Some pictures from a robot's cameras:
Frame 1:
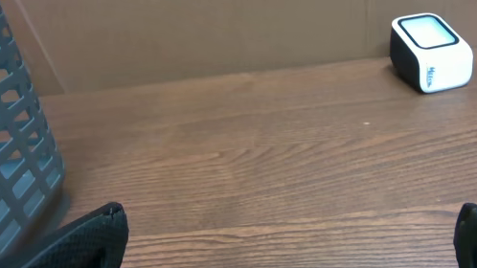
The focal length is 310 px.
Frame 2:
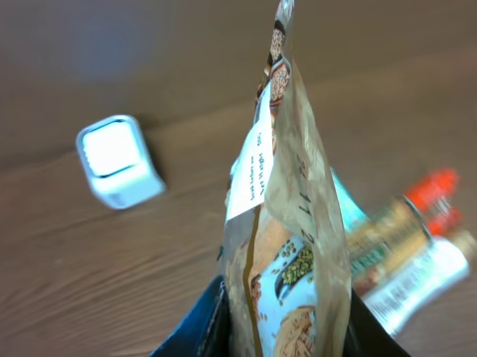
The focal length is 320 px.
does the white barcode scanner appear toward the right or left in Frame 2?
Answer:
Left
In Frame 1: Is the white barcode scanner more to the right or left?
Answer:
Right
